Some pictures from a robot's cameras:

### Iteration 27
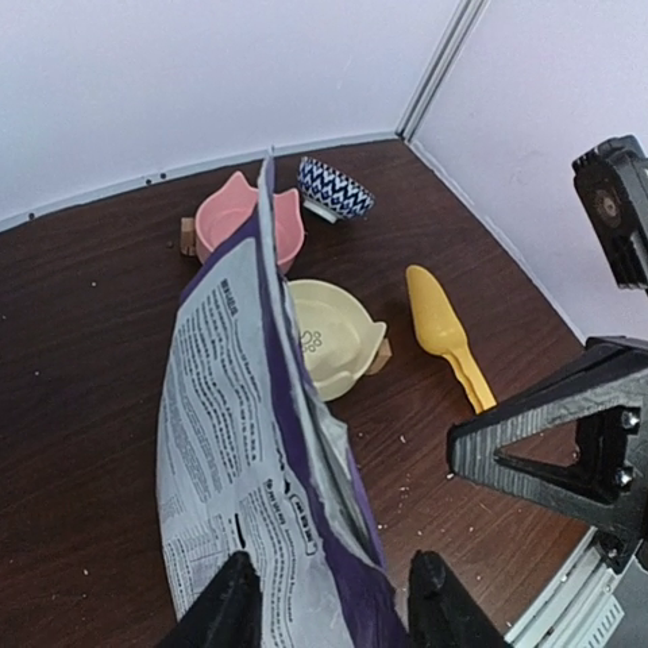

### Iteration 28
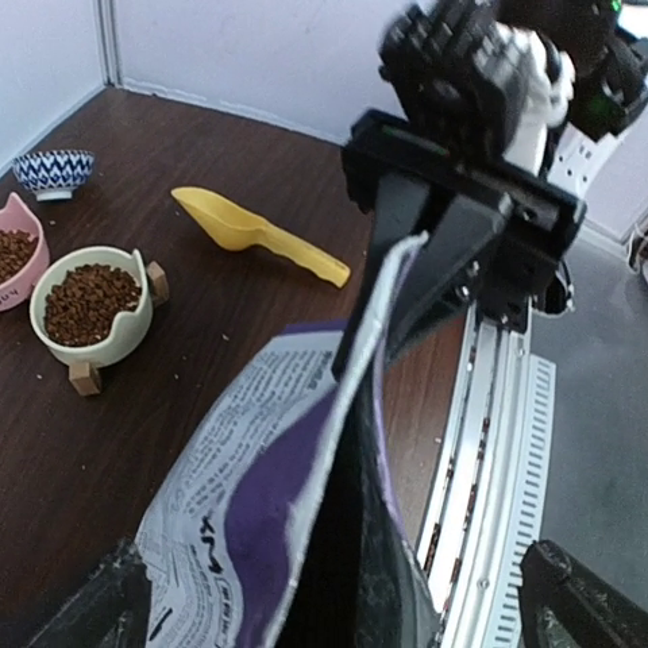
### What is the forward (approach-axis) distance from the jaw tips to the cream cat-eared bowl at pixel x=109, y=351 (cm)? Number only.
28.7

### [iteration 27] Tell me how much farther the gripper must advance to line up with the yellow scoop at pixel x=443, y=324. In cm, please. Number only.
41.2

